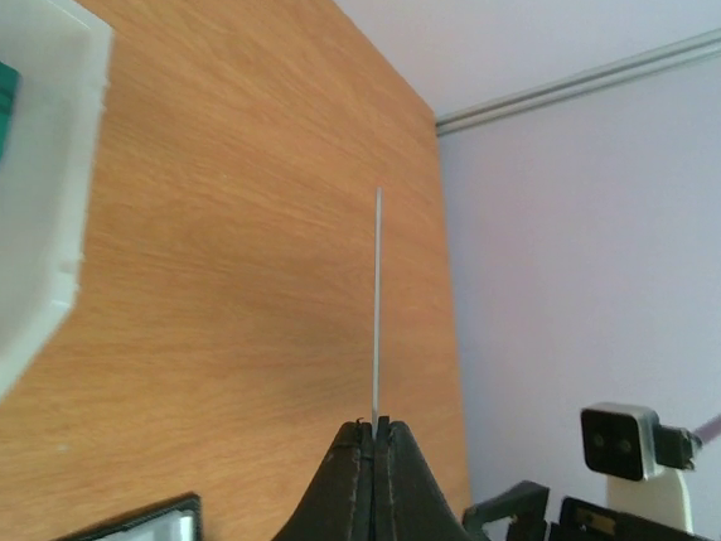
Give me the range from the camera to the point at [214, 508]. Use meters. Approx. 0.347 meters
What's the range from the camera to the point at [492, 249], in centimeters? Approx. 86.4 centimeters
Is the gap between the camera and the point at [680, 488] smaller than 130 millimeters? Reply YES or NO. NO
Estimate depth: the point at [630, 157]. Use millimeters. Approx. 778 millimeters
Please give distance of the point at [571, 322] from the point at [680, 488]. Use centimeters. Approx. 52.2 centimeters
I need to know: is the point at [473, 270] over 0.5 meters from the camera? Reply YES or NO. YES
